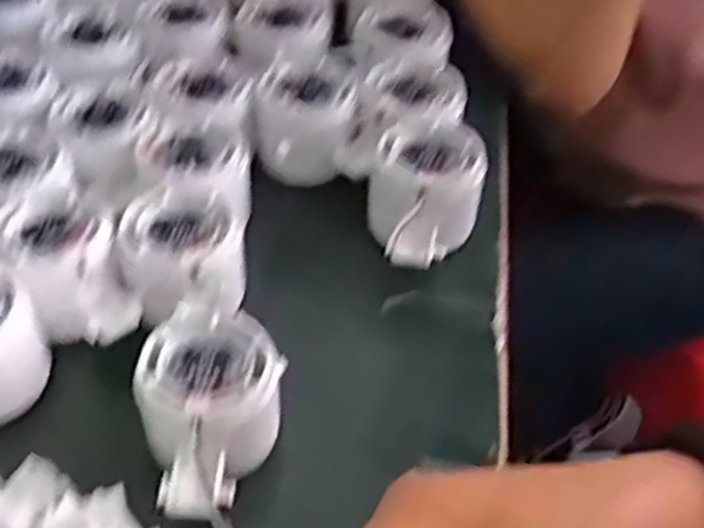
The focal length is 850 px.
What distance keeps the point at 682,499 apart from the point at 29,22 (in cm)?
46.8

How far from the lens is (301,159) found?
496 millimetres

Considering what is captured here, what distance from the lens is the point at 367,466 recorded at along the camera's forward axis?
39.9 cm

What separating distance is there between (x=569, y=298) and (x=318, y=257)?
1.385 ft

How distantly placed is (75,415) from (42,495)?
6.9cm

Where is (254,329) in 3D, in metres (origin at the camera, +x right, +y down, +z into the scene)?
(-0.042, 0.029, 0.365)

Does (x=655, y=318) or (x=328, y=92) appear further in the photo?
(x=655, y=318)

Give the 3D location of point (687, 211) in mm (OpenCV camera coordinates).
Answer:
(278, -41, 726)

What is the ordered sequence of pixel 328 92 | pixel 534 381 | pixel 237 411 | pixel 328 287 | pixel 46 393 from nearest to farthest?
pixel 237 411 < pixel 46 393 < pixel 328 287 < pixel 328 92 < pixel 534 381

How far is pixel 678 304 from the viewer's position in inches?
31.08

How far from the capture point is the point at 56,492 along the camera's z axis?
1.100 feet

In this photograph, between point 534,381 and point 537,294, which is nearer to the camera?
point 537,294

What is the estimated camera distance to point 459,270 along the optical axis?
17.87 inches

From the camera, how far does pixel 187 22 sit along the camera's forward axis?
21.57 inches

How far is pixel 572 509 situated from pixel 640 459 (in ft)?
0.120

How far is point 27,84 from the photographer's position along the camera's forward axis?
49.6 centimetres

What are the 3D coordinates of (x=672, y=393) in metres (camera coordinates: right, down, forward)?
(0.328, 0.135, 0.869)

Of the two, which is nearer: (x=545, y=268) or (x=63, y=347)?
(x=63, y=347)

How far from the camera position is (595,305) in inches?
31.85

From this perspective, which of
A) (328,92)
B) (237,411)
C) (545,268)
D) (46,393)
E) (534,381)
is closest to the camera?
(237,411)

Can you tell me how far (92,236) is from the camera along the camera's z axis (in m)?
0.398

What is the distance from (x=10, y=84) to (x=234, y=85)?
12.9 cm

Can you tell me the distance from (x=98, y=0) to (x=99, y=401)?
28.7cm
